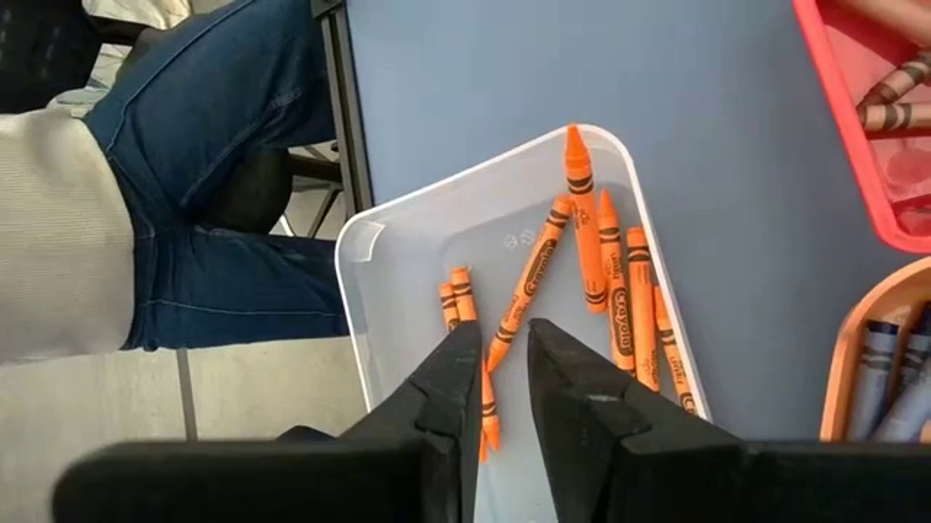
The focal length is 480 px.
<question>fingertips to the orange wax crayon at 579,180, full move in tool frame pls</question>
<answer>Right: 28 mm, up: 25 mm, forward: 62 mm.</answer>
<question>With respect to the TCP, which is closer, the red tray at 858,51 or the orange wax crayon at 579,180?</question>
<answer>The orange wax crayon.</answer>
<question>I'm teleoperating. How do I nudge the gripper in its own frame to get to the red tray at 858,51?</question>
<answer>Right: 129 mm, up: 66 mm, forward: 86 mm.</answer>
